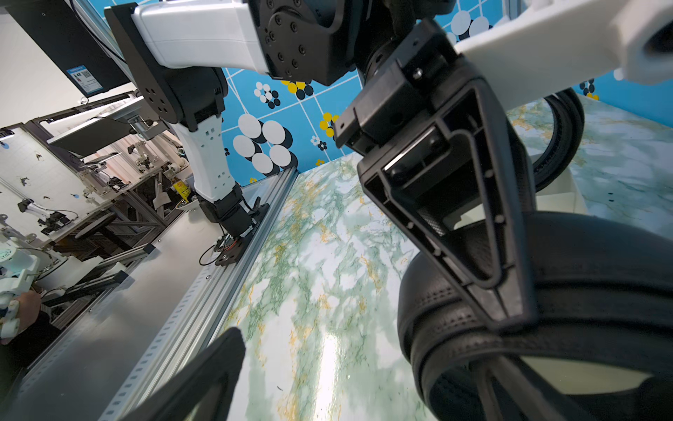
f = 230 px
Operator: Sideways, where's the tight black coil at x=583, y=276 compared to the fingertips in cm?
Robot: Right 7.2 cm.
